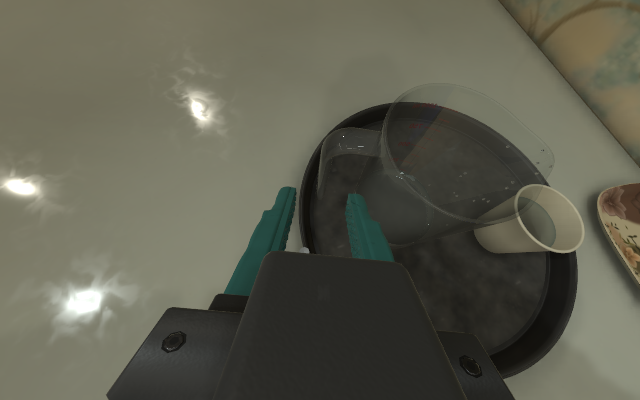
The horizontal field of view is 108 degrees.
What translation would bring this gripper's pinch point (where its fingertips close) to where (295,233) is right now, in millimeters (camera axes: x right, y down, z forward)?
(-31, 40, 114)

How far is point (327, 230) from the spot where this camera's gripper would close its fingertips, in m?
0.121

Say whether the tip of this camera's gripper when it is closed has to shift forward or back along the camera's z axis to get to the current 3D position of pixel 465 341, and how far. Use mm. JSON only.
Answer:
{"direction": "back", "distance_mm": 109}

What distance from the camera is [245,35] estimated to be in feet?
1.315

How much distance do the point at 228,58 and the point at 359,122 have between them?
0.783 feet

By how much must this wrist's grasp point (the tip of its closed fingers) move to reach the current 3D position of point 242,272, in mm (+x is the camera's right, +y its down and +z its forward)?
(-29, 26, -83)

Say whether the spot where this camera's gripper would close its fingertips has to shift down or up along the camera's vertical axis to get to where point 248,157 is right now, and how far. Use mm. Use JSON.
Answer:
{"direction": "up", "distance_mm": 58}

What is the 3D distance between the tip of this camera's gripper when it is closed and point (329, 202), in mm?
130

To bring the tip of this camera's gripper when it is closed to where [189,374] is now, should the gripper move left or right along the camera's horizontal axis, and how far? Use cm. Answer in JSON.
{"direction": "left", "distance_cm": 2.7}

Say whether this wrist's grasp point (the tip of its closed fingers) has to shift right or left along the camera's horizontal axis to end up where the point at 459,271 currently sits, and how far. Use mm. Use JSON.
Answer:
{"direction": "right", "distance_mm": 169}

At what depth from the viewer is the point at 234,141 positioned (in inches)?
12.64

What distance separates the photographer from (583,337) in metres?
0.274

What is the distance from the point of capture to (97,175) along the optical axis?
28.3 centimetres

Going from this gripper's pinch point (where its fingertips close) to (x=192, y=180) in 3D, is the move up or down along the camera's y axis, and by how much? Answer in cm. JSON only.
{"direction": "up", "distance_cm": 2.5}

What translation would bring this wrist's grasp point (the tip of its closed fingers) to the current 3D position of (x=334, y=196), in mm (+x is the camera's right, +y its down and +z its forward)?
(18, -5, 133)

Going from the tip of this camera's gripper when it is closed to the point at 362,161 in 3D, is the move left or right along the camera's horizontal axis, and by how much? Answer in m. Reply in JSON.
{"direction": "right", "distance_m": 0.059}

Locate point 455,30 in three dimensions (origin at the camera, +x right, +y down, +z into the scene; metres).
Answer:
(0.275, -0.344, 0.473)

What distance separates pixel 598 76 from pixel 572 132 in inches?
4.61

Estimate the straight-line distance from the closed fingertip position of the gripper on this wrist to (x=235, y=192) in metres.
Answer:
0.165

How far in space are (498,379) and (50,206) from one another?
406 mm
